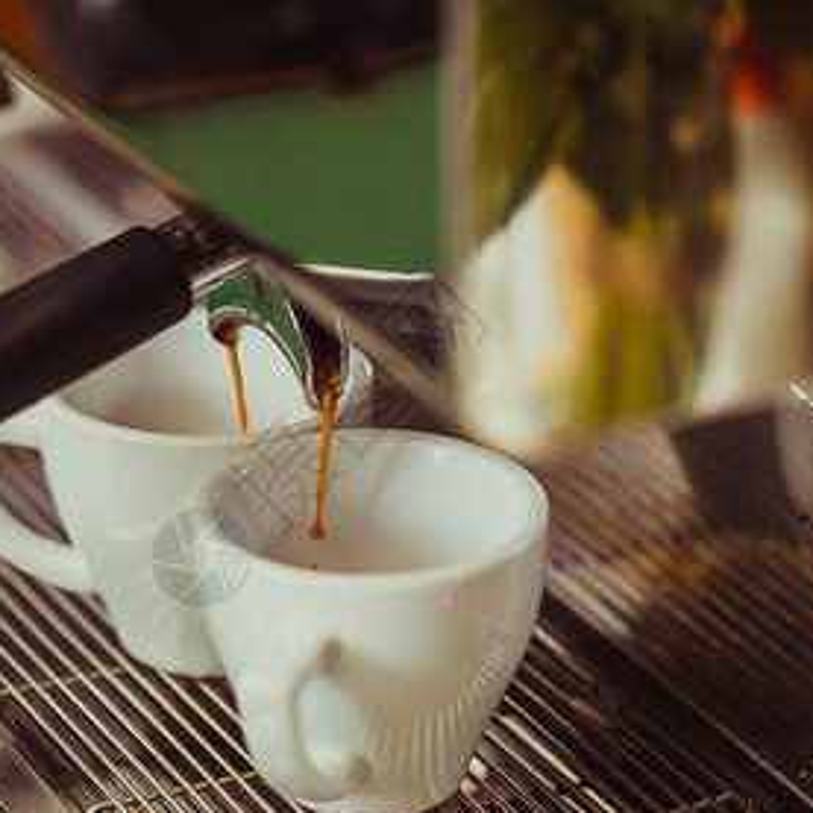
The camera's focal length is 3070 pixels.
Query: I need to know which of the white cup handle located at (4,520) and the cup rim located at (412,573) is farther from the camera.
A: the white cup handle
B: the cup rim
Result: A
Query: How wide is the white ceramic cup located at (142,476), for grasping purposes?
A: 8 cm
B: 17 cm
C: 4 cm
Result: A
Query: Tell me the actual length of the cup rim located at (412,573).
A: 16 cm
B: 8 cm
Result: B
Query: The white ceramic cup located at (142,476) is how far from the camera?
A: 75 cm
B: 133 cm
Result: A
